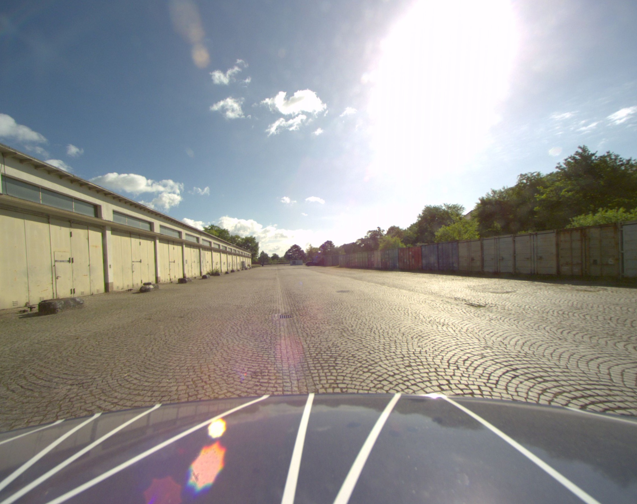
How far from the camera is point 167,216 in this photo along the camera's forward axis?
2106cm

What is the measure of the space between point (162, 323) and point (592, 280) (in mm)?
18056

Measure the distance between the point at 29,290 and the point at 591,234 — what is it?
79.7 ft

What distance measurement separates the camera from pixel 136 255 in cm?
1711

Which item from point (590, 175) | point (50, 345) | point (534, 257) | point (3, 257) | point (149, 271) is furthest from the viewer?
point (590, 175)

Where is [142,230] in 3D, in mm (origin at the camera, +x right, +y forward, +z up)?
(-12086, 17348, 1404)

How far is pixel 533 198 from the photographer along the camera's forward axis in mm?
37336

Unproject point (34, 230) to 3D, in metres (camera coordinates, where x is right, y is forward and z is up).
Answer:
(-11.26, 9.89, 0.85)

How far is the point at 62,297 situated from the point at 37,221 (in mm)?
3333

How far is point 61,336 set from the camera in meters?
5.85

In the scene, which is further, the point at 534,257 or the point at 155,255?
the point at 155,255

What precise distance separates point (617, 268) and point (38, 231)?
24.5 m

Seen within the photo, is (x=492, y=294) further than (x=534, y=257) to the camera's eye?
No

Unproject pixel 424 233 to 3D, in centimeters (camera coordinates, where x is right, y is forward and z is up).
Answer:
(2320, 5713, 376)

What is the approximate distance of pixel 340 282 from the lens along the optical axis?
18.2 metres

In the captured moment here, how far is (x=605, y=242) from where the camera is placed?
472 inches

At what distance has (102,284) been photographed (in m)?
13.5

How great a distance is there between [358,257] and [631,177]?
31474 mm

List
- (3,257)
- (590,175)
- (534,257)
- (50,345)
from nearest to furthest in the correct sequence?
(50,345) < (3,257) < (534,257) < (590,175)

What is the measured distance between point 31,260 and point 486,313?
644 inches

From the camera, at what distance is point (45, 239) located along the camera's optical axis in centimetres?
1036

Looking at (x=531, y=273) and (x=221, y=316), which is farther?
(x=531, y=273)

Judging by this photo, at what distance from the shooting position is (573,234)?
13240 millimetres
